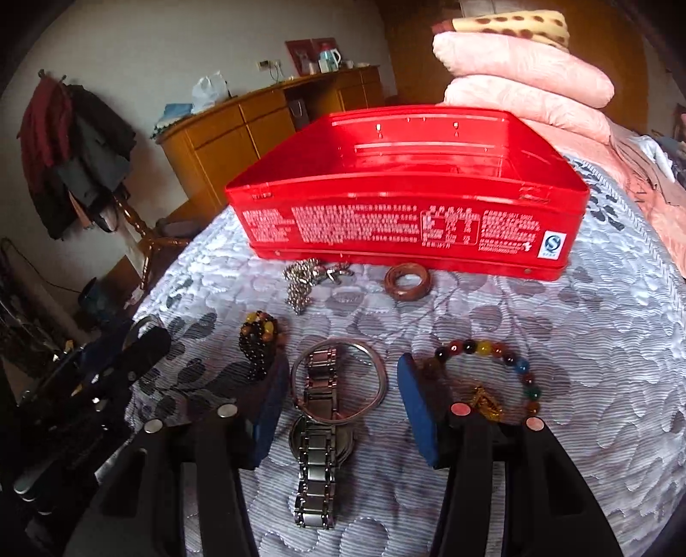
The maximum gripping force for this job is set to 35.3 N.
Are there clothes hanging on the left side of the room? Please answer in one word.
Yes
Find the distance between the open red tin box located at (403, 214) and the camera. (in centimetres)
14.2 cm
Please give distance of the spot at (253, 365) from the spot at (327, 248). (in centimetres)
9.3 cm
Tell me the distance between the camera and the spot at (327, 248). (in centimetres)
18.1 cm
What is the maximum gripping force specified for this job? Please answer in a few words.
35.3 N
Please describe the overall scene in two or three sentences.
The view shows a bed with a patterned grey quilted cover, on which an open container and several pieces of jewellery have been placed in front of a pair of gripper jaws. Folded pink bedding is stacked at the right. In the background are wooden furniture and garments hanging from a stand.
